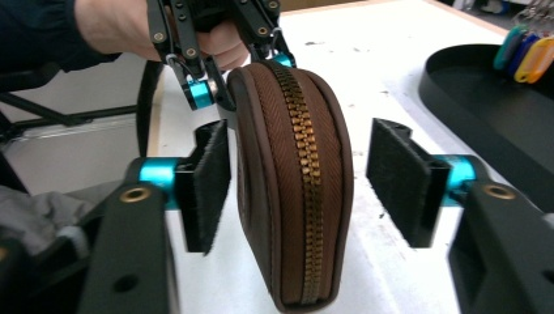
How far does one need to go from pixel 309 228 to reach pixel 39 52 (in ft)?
1.091

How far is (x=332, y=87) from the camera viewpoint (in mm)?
345

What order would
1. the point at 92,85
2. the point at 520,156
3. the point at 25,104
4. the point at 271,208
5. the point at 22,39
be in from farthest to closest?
1. the point at 92,85
2. the point at 25,104
3. the point at 22,39
4. the point at 520,156
5. the point at 271,208

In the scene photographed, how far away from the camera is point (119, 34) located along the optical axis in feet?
0.799

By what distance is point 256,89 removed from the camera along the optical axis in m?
0.095

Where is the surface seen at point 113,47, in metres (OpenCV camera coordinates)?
(-0.152, -0.101, 0.262)

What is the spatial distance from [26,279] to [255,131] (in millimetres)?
63

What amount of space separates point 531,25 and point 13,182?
2.144ft

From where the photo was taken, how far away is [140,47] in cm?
25.0

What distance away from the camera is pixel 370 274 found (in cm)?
18.0

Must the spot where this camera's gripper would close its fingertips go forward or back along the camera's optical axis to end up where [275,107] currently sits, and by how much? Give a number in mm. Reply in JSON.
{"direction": "back", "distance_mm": 23}

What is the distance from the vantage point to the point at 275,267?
0.113 metres

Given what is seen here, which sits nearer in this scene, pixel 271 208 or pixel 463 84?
pixel 271 208

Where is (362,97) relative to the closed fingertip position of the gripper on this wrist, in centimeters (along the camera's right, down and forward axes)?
(9.0, -7.4, 21.4)

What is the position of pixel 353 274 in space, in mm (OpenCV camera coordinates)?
(49, 75, 181)

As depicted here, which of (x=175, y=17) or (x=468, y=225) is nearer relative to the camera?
(x=468, y=225)

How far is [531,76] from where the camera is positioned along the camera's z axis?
1.005ft

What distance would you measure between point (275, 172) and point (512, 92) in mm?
358

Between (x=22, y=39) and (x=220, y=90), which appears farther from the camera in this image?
(x=22, y=39)

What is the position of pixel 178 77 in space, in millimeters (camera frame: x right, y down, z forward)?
(-59, -47, 170)

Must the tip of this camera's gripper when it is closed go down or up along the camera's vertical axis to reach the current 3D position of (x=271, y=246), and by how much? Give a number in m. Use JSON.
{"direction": "down", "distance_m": 0.028}

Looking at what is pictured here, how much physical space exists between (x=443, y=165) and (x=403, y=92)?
0.925 ft

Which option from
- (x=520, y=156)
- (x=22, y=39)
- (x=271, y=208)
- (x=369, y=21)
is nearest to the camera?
(x=271, y=208)

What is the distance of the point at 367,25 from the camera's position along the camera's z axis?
488 mm

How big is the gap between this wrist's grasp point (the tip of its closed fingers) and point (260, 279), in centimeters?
10.2

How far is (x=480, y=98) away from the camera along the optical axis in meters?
0.312

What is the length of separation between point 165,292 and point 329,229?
0.239ft
